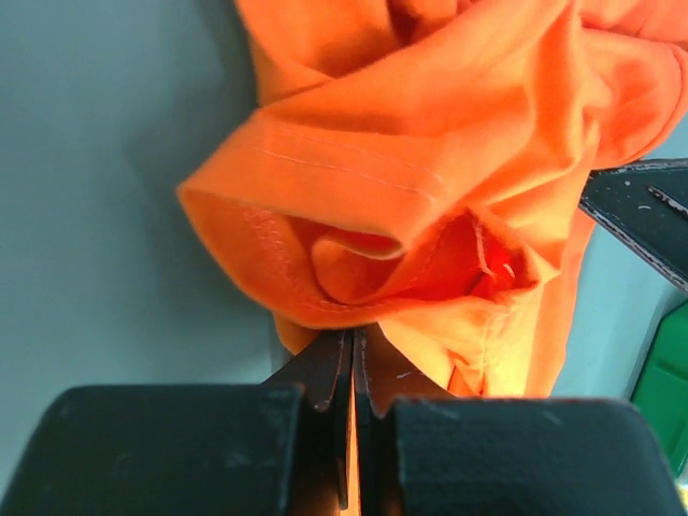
Operator: Pixel (x=392, y=62) and pixel (x=43, y=315): distance (inches)? Number only.
Robot: 3.8
Operator: For this image, determine the depth of pixel (x=43, y=315). (Unit: inches) Number only.
Robot: 3.5
Operator: I need to know which is nearer the camera, pixel (x=341, y=108) or pixel (x=598, y=234).
Robot: pixel (x=341, y=108)
